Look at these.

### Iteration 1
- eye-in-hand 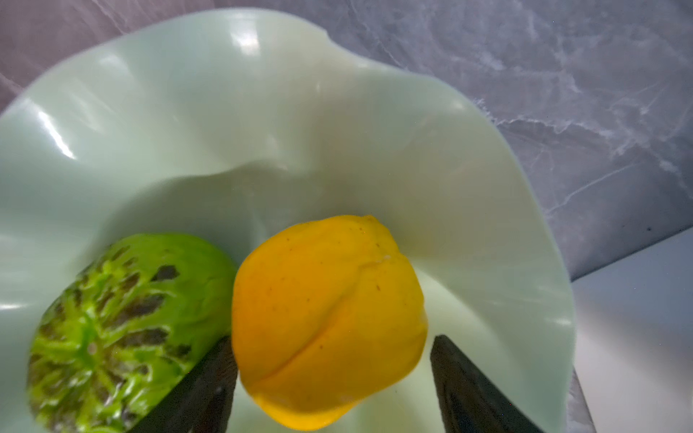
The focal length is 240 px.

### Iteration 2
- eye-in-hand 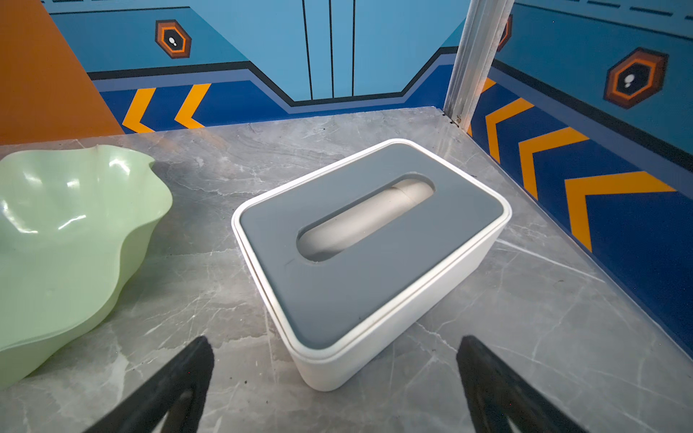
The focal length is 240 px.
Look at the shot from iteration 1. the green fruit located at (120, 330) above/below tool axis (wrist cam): up 2.2 cm
